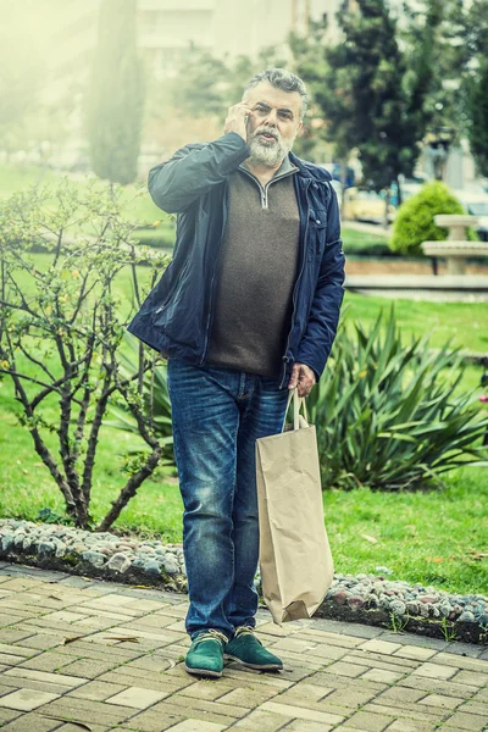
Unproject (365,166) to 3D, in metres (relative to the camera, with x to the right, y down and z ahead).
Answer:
(3.21, -5.28, 43.94)

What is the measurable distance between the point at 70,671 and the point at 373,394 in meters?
6.22

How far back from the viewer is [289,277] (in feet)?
17.7

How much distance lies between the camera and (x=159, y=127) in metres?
63.9

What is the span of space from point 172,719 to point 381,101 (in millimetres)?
39450

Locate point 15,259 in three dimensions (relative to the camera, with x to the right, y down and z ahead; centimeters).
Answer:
(-106, -50, 771)

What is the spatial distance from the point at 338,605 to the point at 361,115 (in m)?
37.9

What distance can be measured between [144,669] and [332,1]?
7580 centimetres

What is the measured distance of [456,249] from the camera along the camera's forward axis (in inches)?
1031

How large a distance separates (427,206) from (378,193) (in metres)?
16.0

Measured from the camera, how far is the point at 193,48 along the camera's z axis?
2315 inches

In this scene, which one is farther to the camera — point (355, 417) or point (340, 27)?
point (340, 27)

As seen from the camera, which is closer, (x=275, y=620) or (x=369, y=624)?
(x=275, y=620)

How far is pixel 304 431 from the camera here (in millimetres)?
5410

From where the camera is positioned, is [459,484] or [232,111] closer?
[232,111]

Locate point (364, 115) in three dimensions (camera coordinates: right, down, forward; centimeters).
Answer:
(315, -658, 4357)

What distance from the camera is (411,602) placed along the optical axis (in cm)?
644

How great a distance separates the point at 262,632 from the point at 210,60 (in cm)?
5082

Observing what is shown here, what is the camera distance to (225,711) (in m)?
4.86

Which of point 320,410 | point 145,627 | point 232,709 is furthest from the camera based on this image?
point 320,410

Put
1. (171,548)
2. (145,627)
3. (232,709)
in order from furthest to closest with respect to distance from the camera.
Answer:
1. (171,548)
2. (145,627)
3. (232,709)

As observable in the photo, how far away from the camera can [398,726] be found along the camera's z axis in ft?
16.0

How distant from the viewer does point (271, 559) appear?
208 inches
